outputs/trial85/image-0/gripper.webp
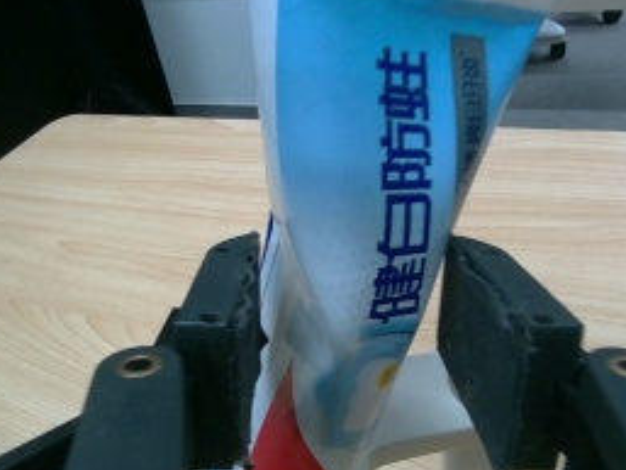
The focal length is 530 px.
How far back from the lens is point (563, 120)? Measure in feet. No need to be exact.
5

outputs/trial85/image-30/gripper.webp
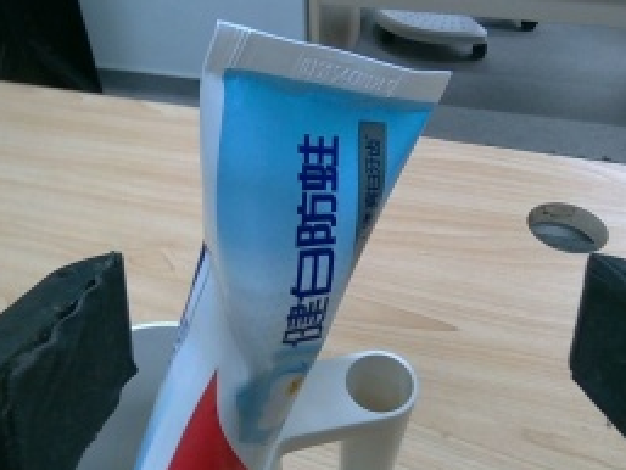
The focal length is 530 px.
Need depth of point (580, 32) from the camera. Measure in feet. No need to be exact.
7

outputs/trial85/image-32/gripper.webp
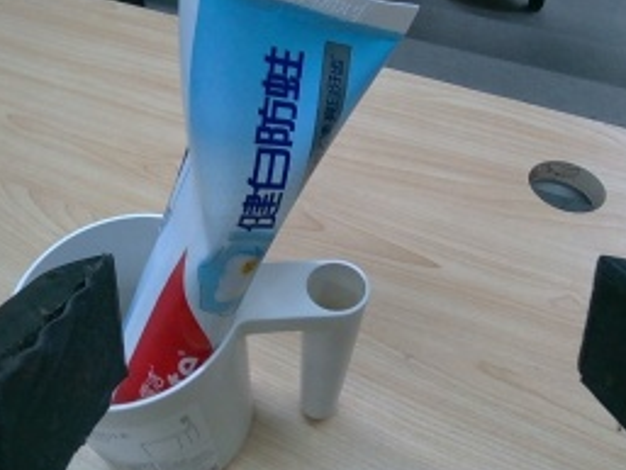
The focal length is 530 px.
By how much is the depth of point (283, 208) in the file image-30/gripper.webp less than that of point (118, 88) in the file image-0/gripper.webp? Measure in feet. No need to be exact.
5

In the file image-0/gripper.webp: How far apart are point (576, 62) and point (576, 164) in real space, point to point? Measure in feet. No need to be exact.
5

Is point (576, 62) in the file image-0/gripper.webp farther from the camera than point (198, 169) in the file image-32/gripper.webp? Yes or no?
Yes.

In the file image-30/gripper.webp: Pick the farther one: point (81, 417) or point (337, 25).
point (337, 25)

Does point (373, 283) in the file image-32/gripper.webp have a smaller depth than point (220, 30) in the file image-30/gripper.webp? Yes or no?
No.

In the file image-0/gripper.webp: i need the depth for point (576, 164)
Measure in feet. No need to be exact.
1

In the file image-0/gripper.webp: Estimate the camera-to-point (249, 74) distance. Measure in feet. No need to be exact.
5

